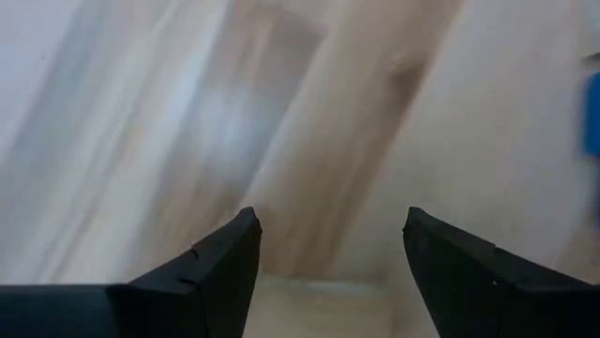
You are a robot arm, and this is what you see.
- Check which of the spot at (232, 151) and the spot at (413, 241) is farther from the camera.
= spot at (232, 151)
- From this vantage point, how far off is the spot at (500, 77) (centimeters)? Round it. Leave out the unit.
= 12
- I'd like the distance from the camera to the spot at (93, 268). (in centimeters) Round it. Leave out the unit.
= 12
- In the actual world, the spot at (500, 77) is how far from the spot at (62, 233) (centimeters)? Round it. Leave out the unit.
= 18
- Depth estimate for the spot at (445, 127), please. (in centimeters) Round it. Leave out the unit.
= 12
